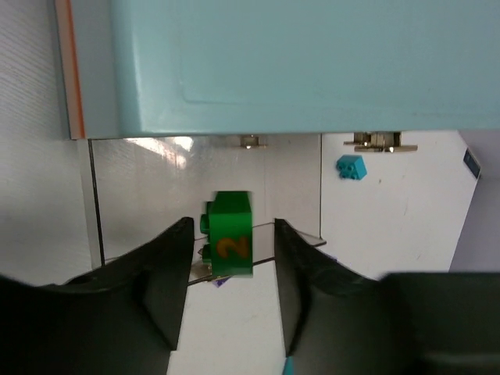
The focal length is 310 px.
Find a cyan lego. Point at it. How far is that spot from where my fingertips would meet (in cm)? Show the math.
Where the fingertips would meet: pixel (233, 225), depth ≈ 14.9 cm
Cyan lego: pixel (351, 168), depth ≈ 44.4 cm
Ahead = object depth − fingertip depth = 44.4 − 14.9 = 29.5 cm
Right of the fingertips ≈ 16.2 cm
Down from the fingertips ≈ -4.9 cm
Total distance = √(ahead² + right² + down²) = √(29.5² + 16.2² + (-4.9)²) = 34.0 cm
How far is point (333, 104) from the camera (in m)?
0.106
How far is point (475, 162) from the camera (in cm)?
74.6
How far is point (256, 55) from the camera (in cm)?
8.6
